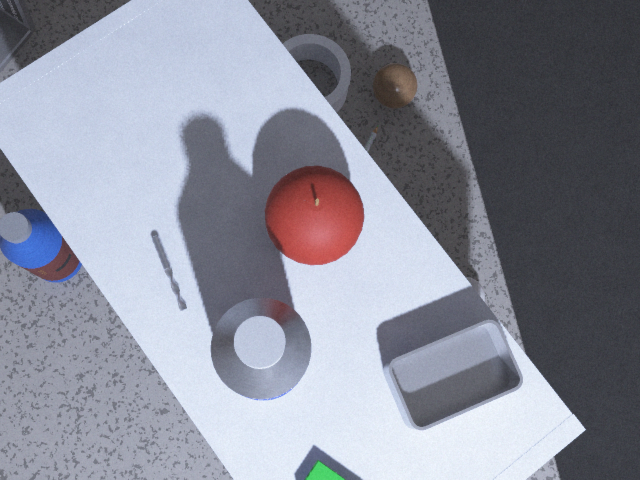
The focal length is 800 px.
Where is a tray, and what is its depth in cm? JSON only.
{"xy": [453, 375], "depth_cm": 61.6}
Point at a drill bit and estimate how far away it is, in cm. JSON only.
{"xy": [168, 270], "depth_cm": 61.9}
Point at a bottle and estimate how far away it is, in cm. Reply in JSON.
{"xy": [37, 245], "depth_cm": 84.2}
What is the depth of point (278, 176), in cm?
64.4
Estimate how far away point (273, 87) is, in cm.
66.0
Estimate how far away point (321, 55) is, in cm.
102.9
